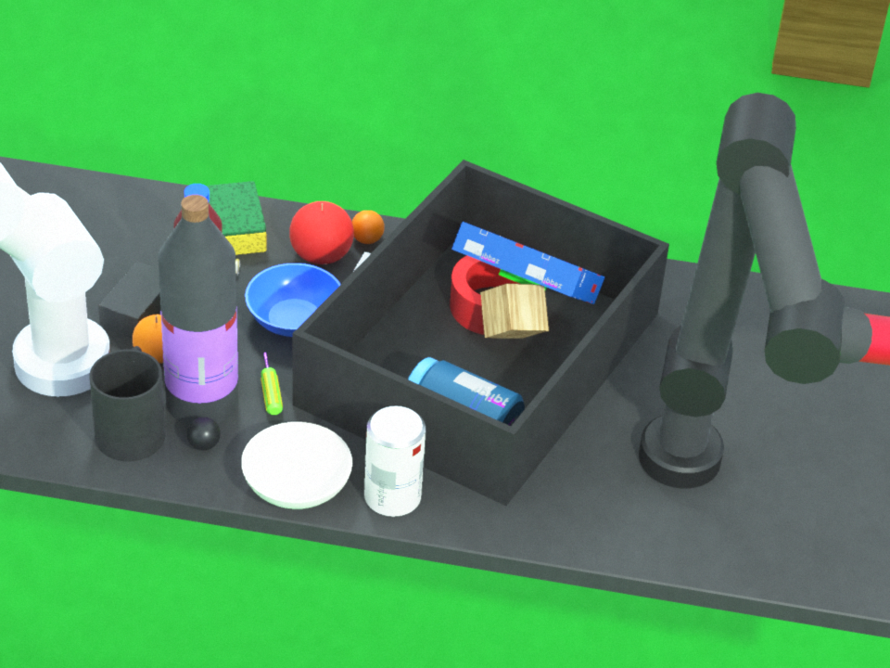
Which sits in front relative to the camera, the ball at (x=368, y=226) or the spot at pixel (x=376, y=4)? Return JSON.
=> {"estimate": "ball at (x=368, y=226)"}
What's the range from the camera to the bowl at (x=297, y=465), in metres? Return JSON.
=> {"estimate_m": 2.44}
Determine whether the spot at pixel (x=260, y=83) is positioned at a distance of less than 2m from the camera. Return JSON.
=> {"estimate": false}
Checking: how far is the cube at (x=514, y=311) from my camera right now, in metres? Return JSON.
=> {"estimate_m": 2.53}
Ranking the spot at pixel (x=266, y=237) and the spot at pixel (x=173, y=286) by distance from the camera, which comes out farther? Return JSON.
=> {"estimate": "spot at pixel (x=266, y=237)"}
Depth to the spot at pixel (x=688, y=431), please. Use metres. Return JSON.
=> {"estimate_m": 2.42}
